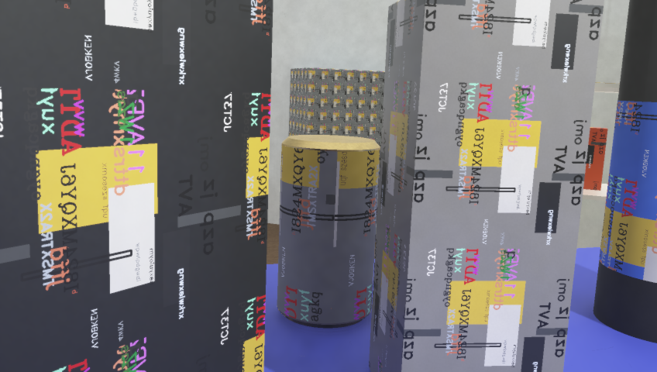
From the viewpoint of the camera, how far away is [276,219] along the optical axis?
386.6cm

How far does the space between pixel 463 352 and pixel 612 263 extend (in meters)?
0.199

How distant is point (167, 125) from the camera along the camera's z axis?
0.775 feet

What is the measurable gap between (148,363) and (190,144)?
0.293 ft

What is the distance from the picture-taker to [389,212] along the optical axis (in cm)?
30.3

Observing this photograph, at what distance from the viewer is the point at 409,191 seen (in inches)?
10.45

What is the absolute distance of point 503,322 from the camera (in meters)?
0.275

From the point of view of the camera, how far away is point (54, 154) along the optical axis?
20.1cm

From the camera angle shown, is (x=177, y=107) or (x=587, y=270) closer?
(x=177, y=107)

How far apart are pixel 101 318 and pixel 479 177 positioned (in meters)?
0.162

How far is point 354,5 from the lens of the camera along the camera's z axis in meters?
3.515

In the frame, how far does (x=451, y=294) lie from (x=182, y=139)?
5.25 inches

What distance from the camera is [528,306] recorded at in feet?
0.902

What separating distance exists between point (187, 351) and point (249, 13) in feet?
0.483

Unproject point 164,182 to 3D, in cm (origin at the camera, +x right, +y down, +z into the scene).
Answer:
(-6.4, -0.1, 23.8)

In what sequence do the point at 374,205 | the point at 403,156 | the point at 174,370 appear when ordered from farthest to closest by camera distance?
1. the point at 374,205
2. the point at 403,156
3. the point at 174,370

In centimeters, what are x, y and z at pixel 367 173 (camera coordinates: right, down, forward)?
(2.5, -0.8, 39.0)

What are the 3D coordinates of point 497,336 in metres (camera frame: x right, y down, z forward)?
(0.076, 0.068, 0.276)

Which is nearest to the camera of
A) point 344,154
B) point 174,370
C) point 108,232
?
point 108,232

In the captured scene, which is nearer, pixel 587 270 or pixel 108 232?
pixel 108 232

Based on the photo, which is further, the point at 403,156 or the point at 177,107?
the point at 403,156

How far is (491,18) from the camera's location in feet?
0.824

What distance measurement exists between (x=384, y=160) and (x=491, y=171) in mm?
68
